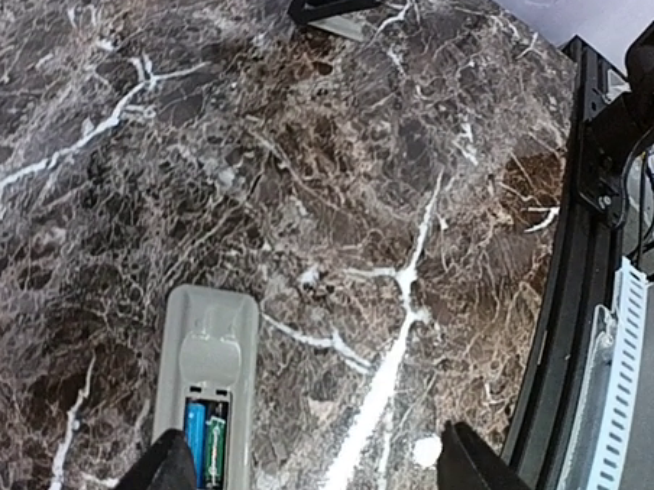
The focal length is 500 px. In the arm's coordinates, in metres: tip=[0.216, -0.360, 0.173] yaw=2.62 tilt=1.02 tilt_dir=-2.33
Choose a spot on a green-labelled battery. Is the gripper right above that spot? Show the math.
Green-labelled battery: pixel (217, 424)
Where the gripper would land: (207, 456)
Error right in the image: about 0.004 m
Error up in the image: about 0.016 m
Image right, in the arm's axes = (cos(yaw), sin(yaw)) = (cos(2.62), sin(2.62)) = (-0.867, 0.498)
Image up, in the arm's axes = (-sin(yaw), cos(yaw)) = (-0.498, -0.867)
Move = error right * image right + error up * image up = 0.004 * (-0.867, 0.498) + 0.016 * (-0.498, -0.867) = (-0.011, -0.012) m
New position = tip + move = (0.216, -0.360) + (-0.011, -0.012) = (0.205, -0.372) m
Length of the move = sqrt((-0.011)^2 + (-0.012)^2) = 0.016 m
Lined up (within 0.02 m)? 0.016 < 0.02, so yes
